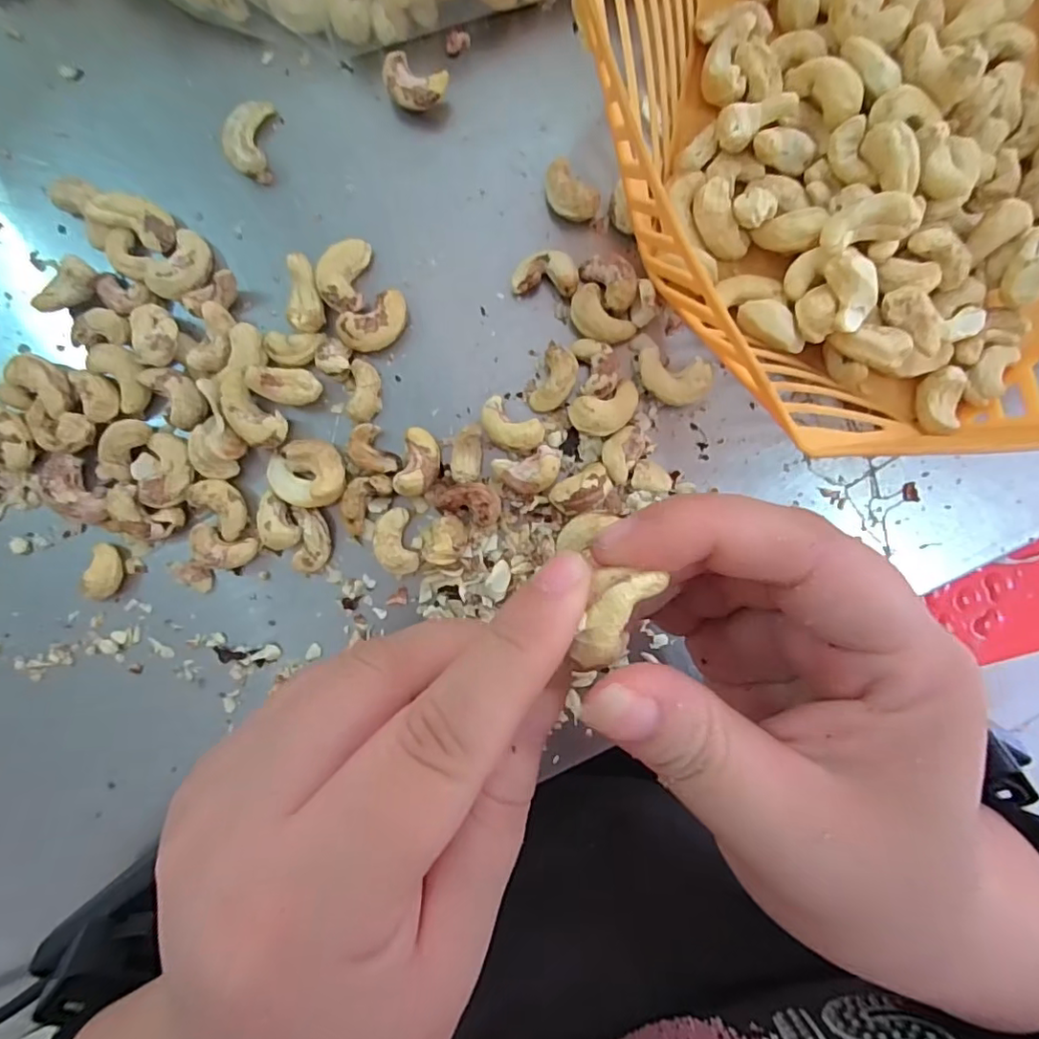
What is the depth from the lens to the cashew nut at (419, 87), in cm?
21.2
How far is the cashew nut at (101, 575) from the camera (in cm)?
21.4
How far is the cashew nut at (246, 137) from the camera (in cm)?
21.6
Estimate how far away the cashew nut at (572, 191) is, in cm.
21.0
